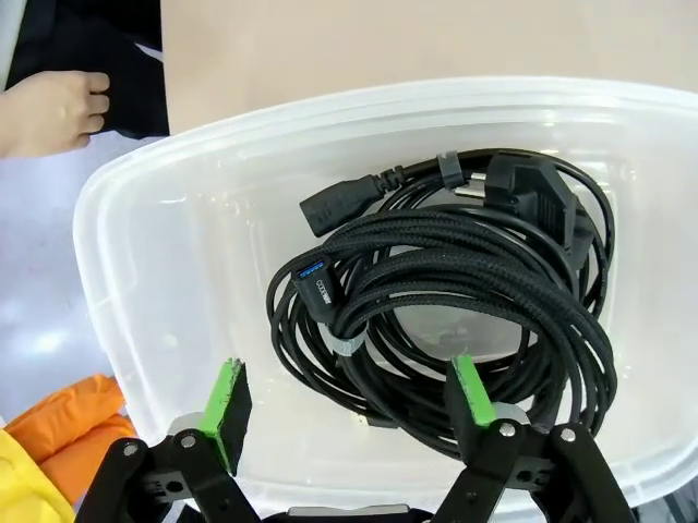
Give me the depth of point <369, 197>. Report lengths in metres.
around 0.211 metres
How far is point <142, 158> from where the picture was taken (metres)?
around 0.140 metres
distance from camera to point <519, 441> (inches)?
around 3.5 inches
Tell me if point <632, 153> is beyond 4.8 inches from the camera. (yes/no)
yes
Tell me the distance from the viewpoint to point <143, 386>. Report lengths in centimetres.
around 18.5 centimetres
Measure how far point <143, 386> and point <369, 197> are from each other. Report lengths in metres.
around 0.159 metres
